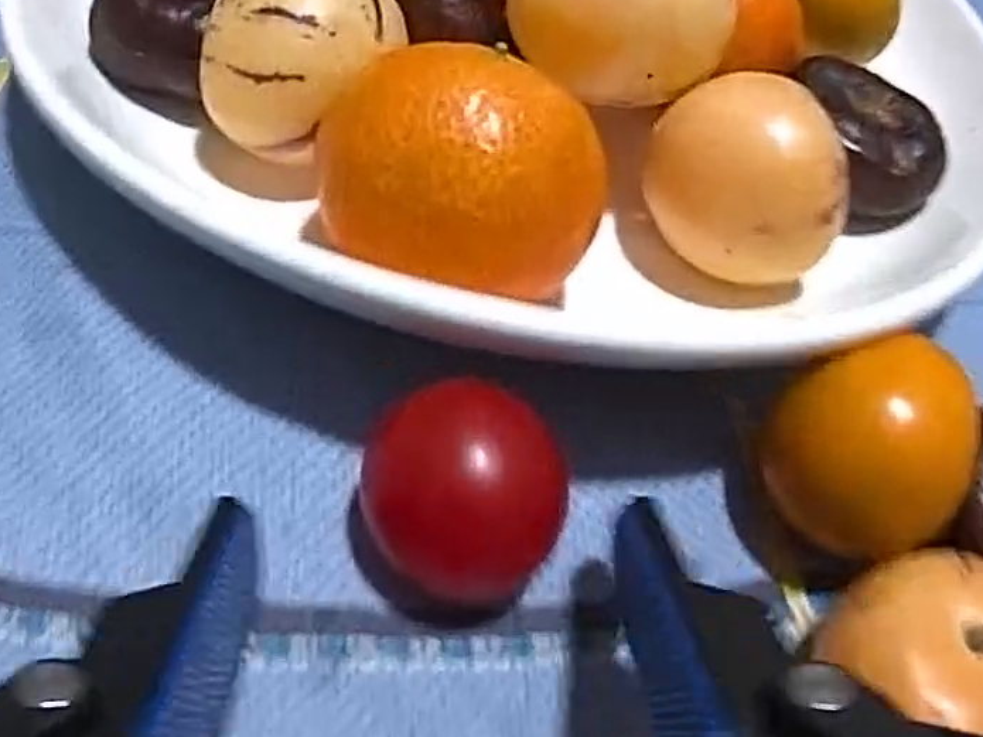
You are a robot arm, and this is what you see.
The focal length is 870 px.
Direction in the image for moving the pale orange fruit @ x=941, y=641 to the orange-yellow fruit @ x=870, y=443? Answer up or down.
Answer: Up.
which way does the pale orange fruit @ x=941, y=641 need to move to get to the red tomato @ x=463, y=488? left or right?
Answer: Left.
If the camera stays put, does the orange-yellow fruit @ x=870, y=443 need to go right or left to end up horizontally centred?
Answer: Left.
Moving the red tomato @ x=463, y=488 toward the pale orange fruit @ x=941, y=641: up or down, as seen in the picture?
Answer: Down.
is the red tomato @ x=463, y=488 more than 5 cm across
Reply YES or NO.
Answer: NO.
